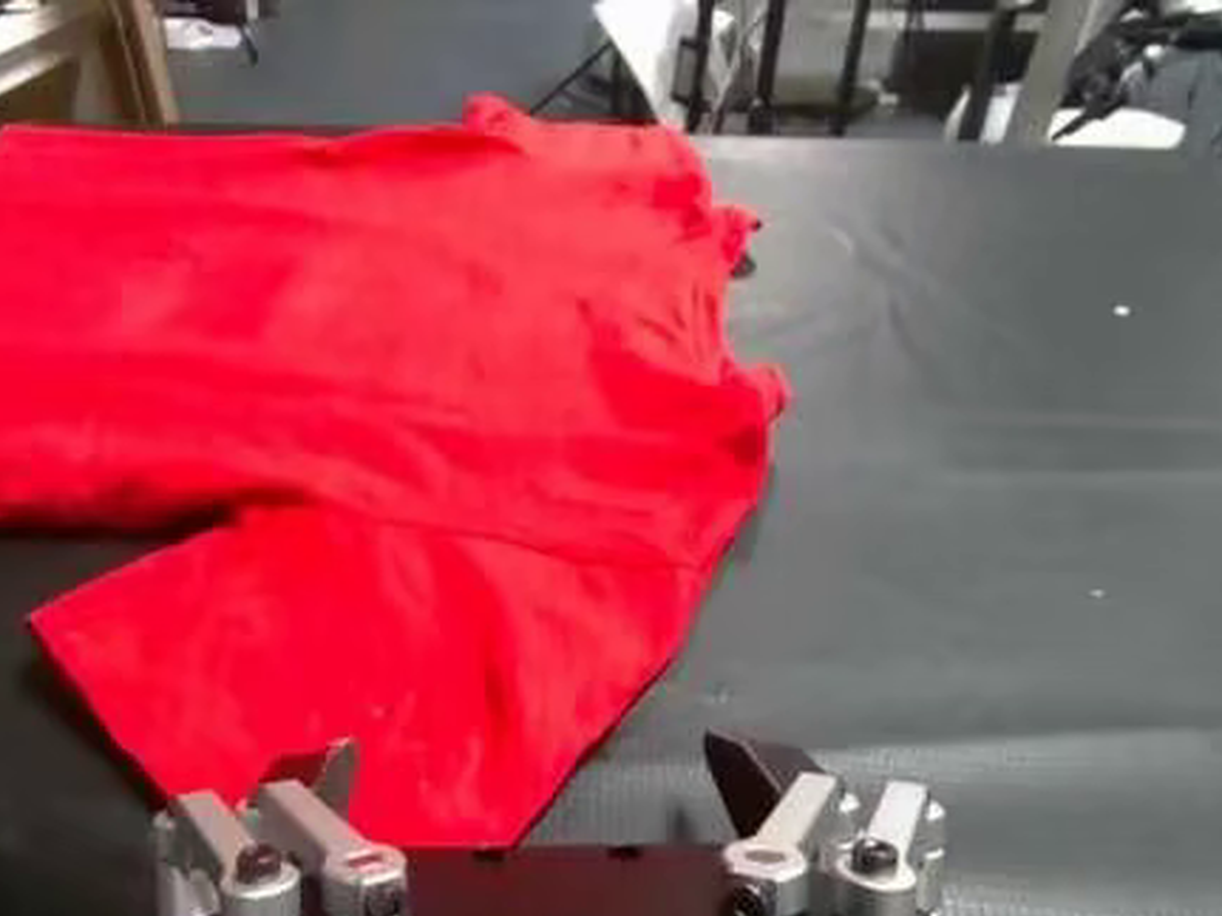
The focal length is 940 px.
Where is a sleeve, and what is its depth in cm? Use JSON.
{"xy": [401, 639], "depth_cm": 26.2}
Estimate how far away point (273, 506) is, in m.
0.32
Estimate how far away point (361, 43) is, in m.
4.30
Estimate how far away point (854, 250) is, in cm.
49.9
